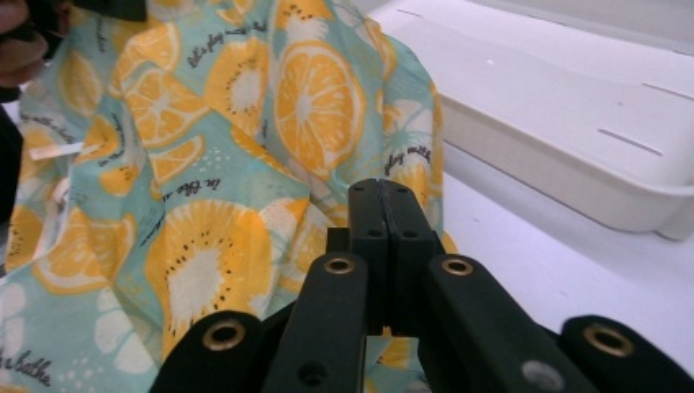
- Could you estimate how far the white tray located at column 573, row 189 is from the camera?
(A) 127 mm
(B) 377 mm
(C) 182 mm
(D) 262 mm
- (C) 182 mm
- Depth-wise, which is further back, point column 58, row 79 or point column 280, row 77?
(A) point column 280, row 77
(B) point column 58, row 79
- (B) point column 58, row 79
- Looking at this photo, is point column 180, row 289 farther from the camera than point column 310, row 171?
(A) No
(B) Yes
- (A) No
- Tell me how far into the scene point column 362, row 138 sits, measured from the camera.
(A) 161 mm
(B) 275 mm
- (A) 161 mm
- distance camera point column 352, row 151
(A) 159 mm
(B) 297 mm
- (A) 159 mm
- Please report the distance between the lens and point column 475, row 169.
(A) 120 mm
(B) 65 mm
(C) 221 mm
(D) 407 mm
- (C) 221 mm
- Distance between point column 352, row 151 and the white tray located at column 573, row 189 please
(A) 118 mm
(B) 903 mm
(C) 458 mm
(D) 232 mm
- (A) 118 mm
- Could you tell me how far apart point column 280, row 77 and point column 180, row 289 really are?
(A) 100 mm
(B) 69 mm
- (A) 100 mm
